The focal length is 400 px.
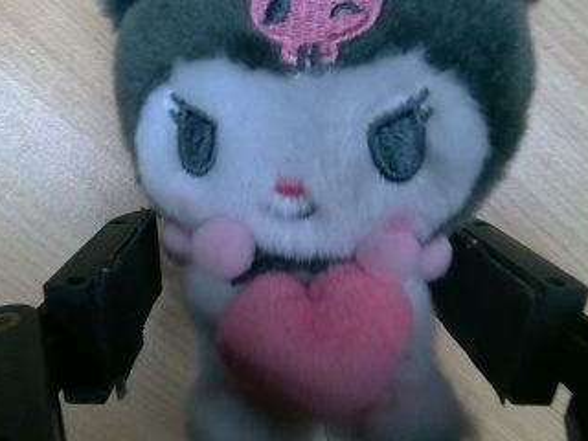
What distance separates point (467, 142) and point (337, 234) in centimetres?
2.3

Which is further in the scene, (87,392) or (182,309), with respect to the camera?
(182,309)

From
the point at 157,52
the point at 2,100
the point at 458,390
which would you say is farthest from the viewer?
the point at 458,390

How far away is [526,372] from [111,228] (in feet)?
0.271

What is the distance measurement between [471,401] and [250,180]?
104 millimetres

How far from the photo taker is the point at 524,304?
6.9 centimetres

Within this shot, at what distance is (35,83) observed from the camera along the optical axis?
94mm

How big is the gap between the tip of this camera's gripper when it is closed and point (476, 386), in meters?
0.067

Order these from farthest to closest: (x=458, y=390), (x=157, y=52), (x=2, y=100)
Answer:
(x=458, y=390)
(x=2, y=100)
(x=157, y=52)

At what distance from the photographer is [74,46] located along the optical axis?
9.4 centimetres

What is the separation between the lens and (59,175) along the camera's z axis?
0.098m

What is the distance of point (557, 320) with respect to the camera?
6.9 cm

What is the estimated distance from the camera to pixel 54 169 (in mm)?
98

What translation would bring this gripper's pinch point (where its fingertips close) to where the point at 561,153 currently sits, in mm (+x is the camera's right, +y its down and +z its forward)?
(73, -27, 1)

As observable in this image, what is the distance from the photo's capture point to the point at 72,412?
4.13 inches

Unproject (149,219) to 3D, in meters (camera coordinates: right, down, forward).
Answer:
(-0.033, 0.000, 0.089)

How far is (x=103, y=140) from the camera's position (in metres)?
0.098

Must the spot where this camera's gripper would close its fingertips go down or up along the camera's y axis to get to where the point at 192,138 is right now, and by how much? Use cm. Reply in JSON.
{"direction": "up", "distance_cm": 2.0}

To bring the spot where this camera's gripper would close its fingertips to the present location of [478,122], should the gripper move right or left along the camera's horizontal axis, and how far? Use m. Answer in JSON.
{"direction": "right", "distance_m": 0.027}

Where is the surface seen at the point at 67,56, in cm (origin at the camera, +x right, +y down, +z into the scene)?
(-5.6, -4.1, 9.4)

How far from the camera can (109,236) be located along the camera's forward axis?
0.256 ft

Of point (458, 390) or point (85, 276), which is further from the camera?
point (458, 390)

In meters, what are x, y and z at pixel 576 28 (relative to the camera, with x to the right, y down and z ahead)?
(0.072, -0.049, 0.109)

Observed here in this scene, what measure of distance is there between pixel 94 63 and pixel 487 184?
3.61 inches

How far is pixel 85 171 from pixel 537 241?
0.125m

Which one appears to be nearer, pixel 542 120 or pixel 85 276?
pixel 85 276

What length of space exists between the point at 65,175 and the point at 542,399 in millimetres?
115
